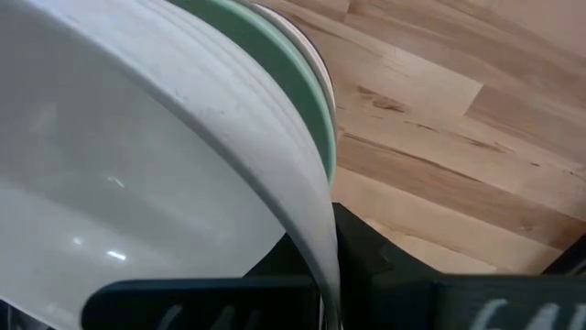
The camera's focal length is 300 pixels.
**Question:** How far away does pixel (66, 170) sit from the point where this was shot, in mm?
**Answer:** Around 130 mm

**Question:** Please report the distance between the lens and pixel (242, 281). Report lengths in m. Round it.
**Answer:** Around 0.04 m

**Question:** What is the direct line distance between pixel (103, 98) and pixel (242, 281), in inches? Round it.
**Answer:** Around 4 in

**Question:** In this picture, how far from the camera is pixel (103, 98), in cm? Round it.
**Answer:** Around 11 cm

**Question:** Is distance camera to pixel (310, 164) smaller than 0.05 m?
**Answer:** No

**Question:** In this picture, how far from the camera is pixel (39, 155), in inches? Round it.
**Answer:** Around 5 in

